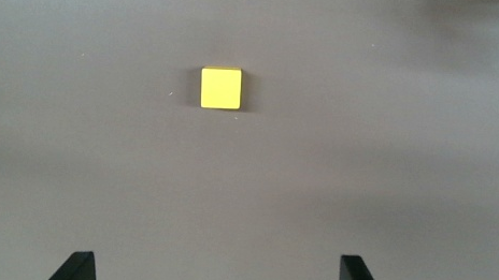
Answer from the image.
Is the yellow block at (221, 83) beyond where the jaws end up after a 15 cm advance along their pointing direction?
Yep.

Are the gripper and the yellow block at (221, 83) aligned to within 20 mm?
Nope.

